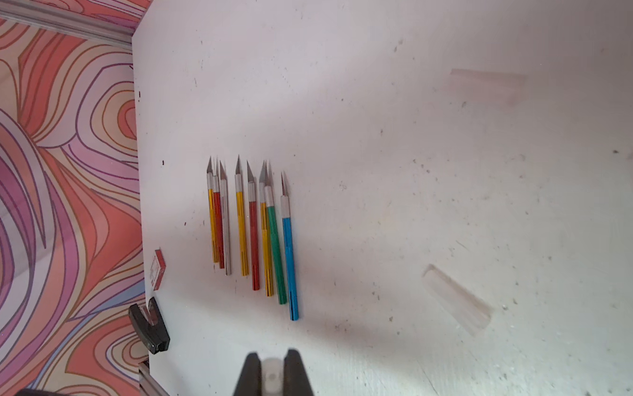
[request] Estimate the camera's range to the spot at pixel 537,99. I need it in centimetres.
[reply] 18 centimetres
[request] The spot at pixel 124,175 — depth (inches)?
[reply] 27 inches
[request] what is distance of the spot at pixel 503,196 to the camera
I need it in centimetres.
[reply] 20 centimetres
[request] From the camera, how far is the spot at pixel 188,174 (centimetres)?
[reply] 48 centimetres
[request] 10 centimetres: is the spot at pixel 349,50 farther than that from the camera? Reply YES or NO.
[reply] YES
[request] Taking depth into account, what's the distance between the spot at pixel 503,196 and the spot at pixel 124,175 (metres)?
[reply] 0.75 metres
